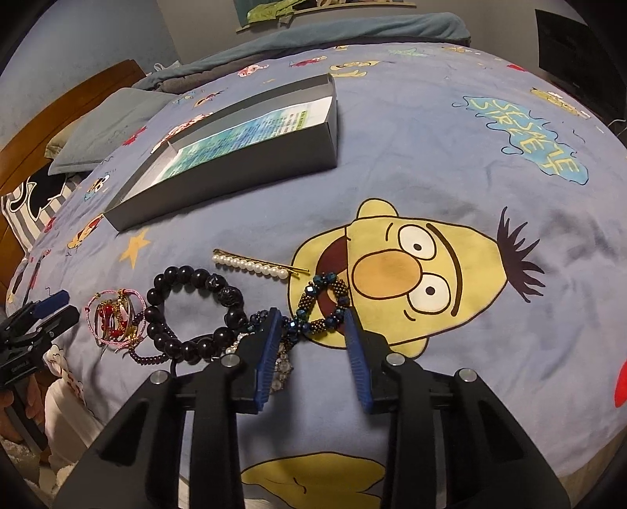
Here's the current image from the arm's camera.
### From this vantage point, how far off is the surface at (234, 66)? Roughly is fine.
34 in

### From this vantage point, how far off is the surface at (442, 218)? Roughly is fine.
5 in

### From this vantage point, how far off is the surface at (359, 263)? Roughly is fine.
5 in

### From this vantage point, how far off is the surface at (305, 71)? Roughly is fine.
19 in

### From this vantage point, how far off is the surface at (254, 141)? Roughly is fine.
10 in

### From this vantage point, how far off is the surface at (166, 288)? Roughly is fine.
6 in

